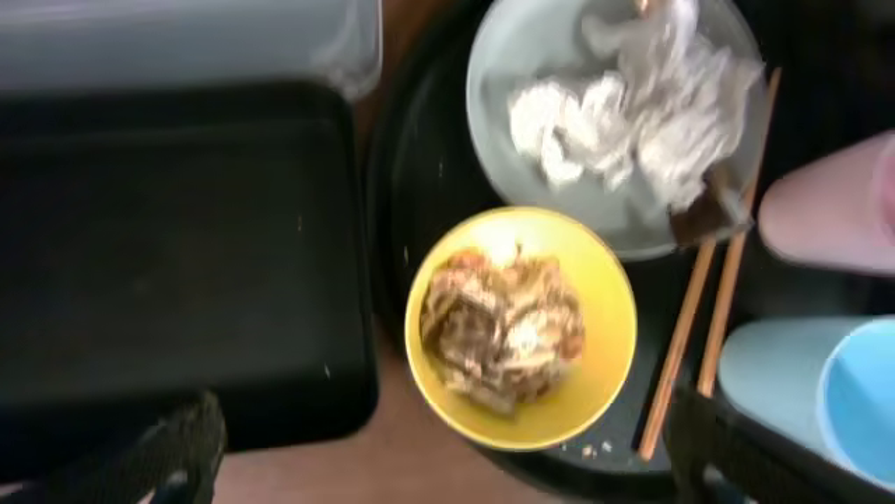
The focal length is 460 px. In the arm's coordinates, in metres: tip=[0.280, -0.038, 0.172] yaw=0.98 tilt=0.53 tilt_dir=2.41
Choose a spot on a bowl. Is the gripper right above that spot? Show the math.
Bowl: pixel (520, 329)
Going straight down, the gripper lands at: (421, 335)
Offset right in the image ≈ 0.054 m
Offset up in the image ≈ 0.004 m
Image right, in the arm's axes = (cos(yaw), sin(yaw)) = (cos(0.98), sin(0.98)) = (0.557, 0.830)
Image up, in the arm's axes = (-sin(yaw), cos(yaw)) = (-0.830, 0.557)
Move = offset right · image right + offset up · image up = 0.054 · (0.557, 0.830) + 0.004 · (-0.830, 0.557) = (0.027, 0.047) m
Goal = tip + move = (0.280, -0.038) + (0.027, 0.047) = (0.307, 0.009) m
Length of the move = √(0.027² + 0.047²) = 0.054 m
Lined up (within 0.02 m)? 0.054 ≥ 0.02, so no
